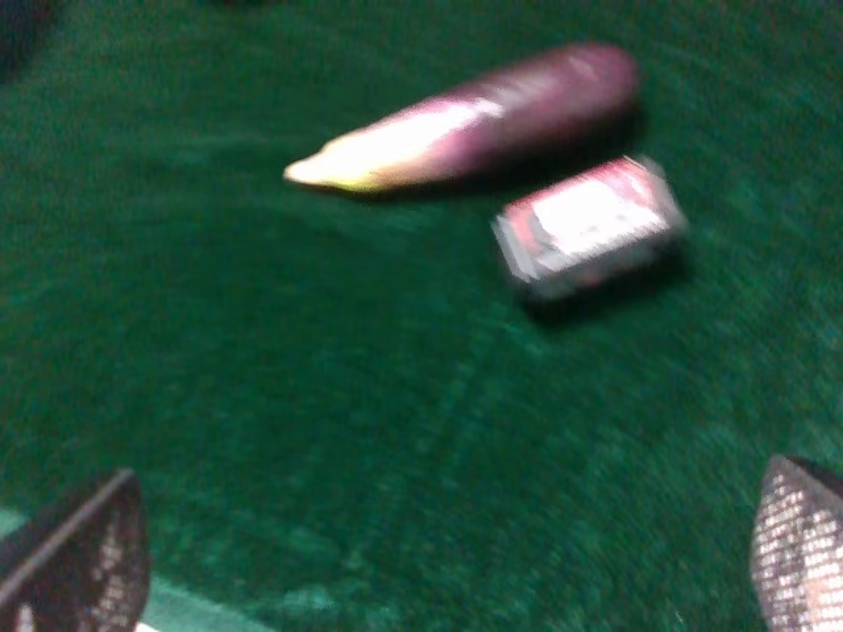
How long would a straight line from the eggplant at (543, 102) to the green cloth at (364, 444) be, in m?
0.187
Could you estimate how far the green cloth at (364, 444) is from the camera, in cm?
39.5
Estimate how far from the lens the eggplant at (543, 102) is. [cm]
37.5
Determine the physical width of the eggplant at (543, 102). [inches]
1.6
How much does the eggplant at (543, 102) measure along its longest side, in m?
0.172
